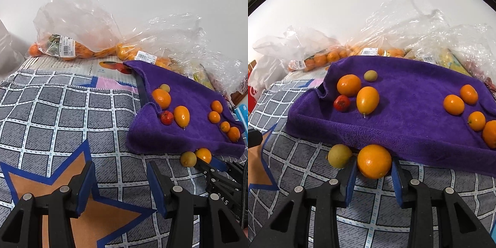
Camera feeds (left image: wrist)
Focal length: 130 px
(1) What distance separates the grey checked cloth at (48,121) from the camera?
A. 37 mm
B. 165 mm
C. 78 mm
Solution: B. 165 mm
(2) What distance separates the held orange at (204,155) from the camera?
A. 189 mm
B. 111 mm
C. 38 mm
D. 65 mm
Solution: A. 189 mm
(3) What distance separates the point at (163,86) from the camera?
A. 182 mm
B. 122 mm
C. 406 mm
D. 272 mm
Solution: D. 272 mm
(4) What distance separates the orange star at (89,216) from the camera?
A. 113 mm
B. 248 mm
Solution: A. 113 mm
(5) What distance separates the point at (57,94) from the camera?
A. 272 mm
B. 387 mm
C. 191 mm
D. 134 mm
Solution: C. 191 mm
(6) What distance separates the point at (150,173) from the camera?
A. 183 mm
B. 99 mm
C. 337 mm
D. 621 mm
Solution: B. 99 mm
